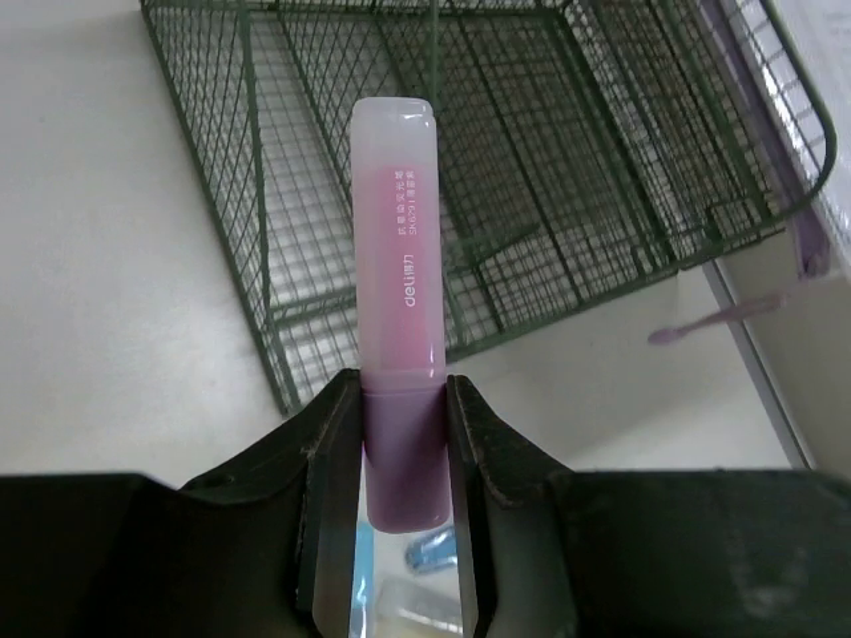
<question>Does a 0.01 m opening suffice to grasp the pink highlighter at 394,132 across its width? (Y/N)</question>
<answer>N</answer>
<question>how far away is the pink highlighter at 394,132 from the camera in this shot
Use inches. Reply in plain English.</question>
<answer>From the viewpoint of this photo, the pink highlighter at 394,132 is 5.2 in away.</answer>
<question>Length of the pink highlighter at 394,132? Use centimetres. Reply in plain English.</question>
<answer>The estimate for the length of the pink highlighter at 394,132 is 11.4 cm.</answer>
